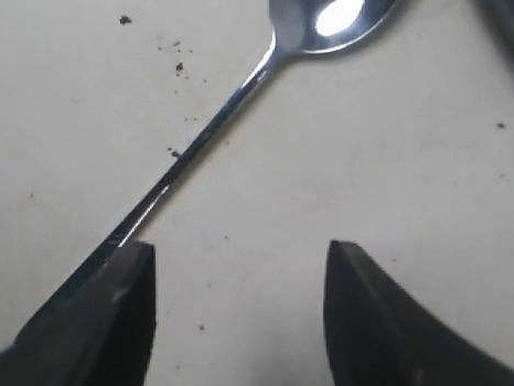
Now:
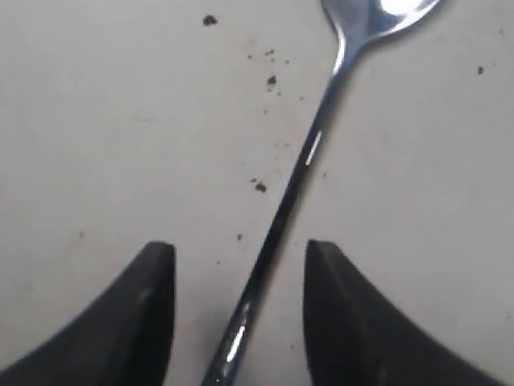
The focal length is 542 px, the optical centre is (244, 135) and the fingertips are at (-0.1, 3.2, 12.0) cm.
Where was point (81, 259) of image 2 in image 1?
[33, 216]
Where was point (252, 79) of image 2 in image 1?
[160, 65]
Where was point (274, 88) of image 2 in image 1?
[181, 73]
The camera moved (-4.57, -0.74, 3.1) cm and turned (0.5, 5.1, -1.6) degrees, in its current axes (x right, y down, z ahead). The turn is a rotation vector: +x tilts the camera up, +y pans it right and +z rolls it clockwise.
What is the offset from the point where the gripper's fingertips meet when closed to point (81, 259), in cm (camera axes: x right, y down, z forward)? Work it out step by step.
In image 1: (33, 216)
Lens distortion: small
Without the rotation = (33, 216) rotated by (-0.5, -5.1, 1.6) degrees = (-27, 217)
Disparity in x = -27 − 81 = -108 px
Pixels from centre = -27 − 244 = -271 px
Depth = (focal length × move right − pixels from centre × move ahead) / disparity = (542 × (-4.57) − (-271) × 3.1) / (-108) = (-2476.94 − (-840.1)) / (-108) = -1636.84 / (-108) = 15.2 cm
Right of the camera = (x − centre x) × depth / focal length = (81 − 244) × 15.2 / 542 = -4.6 cm
Down from the camera = (y − centre y) × depth / focal length = (259 − 135) × 15.2 / 542 = 3.5 cm
Offset = (right, down, depth) − fingertips = (-4.6, 3.5, 15.2) − (-0.1, 3.2, 12.0) = (-4.5, 0.3, 3.2) cm
Between the fingers? no
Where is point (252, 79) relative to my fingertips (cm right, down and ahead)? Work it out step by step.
In image 1: (160, 65)
Lens distortion: small
Without the rotation = (160, 65) rotated by (-0.5, -5.1, 1.6) degrees = (112, 66)
Disparity in x = 112 − 252 = -140 px
Pixels from centre = 112 − 244 = -132 px
Depth = (focal length × move right − pixels from centre × move ahead) / disparity = (542 × (-4.57) − (-132) × 3.1) / (-140) = (-2476.94 − (-409.2)) / (-140) = -2067.74 / (-140) = 14.8 cm
Right of the camera = (x − centre x) × depth / focal length = (252 − 244) × 14.8 / 542 = 0.2 cm
Down from the camera = (y − centre y) × depth / focal length = (79 − 135) × 14.8 / 542 = -1.5 cm
Offset = (right, down, depth) − fingertips = (0.2, -1.5, 14.8) − (-0.1, 3.2, 12.0) = (0.3, -4.7, 2.8) cm
Between the fingers? no
